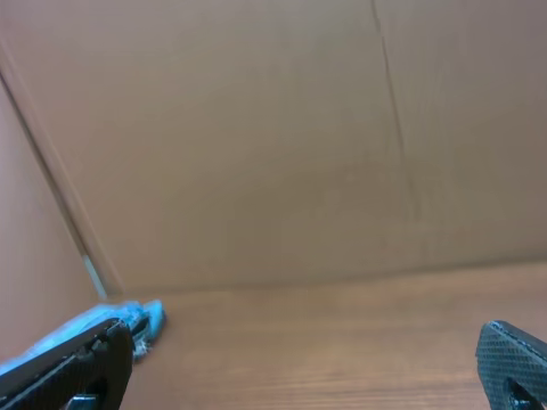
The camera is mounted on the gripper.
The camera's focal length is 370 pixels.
**How much distance separates the camera from the spot at pixel (66, 160)? In mm, please. Number only.**
915

**Is the spot at pixel (63, 80) less than 480 millimeters out from the lens? (yes/no)**
no

**Distance, the spot at pixel (63, 80) to the spot at pixel (66, 160)? In mm, please. Number only.**
191

**Tell me if the spot at pixel (204, 302) is farther away than the spot at pixel (430, 174). (yes/no)**
yes

**what is distance of the spot at pixel (19, 114) to the camera
In mm, please. Number only.**
936

**What distance is the spot at pixel (180, 275) from the camera at? In mm, please. Number only.**
894

